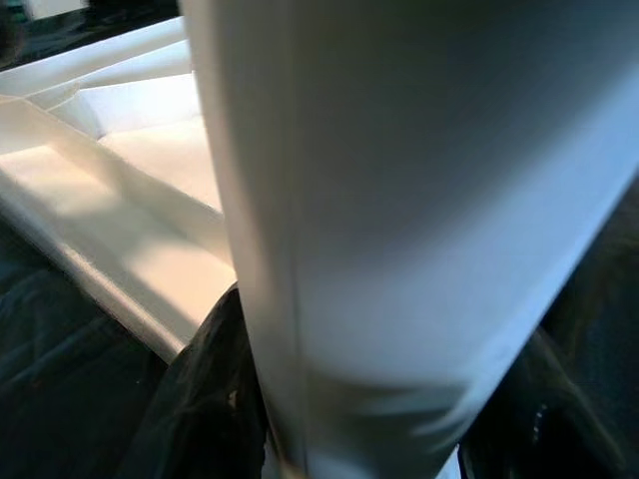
[request] From the camera's point of view, is the spot at pixel (x=600, y=146) more than 8.4cm away? Yes or no?
[reply] no
[request] Would you say the spot at pixel (x=113, y=203) is behind the spot at pixel (x=269, y=18), depth-wise, from the camera's view? Yes or no?
[reply] yes
[request] Determine the distance from the spot at pixel (x=600, y=146) to the spot at pixel (x=388, y=355). Use centimeters.
[reply] Around 3.8cm.
